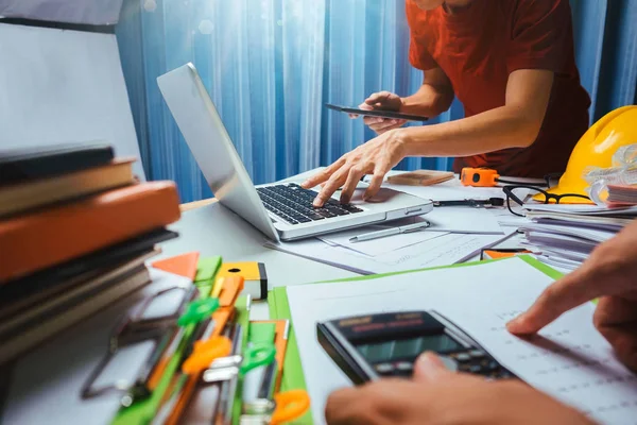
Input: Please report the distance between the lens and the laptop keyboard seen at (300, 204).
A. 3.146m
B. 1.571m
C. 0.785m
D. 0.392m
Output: C.
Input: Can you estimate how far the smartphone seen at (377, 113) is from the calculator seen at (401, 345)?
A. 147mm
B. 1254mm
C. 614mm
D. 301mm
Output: C.
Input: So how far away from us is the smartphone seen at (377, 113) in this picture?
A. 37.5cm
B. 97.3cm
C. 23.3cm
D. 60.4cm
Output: B.
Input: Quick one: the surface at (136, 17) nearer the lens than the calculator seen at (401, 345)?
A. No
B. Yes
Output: A.
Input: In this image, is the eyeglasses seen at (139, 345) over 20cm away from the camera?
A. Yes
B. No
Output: A.
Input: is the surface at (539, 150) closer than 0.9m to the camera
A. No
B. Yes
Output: A.
